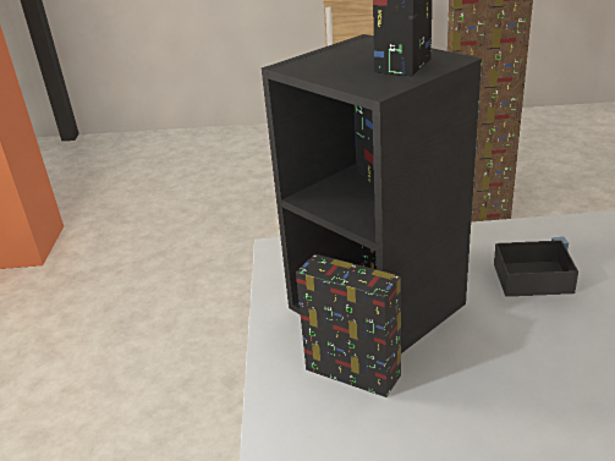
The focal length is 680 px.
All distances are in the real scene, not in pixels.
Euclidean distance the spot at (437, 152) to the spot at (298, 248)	0.37 metres
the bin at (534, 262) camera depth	1.48 metres
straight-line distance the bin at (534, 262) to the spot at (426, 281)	0.38 metres
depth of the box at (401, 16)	1.03 metres
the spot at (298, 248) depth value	1.35 metres
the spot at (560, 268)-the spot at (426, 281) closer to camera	the spot at (426, 281)
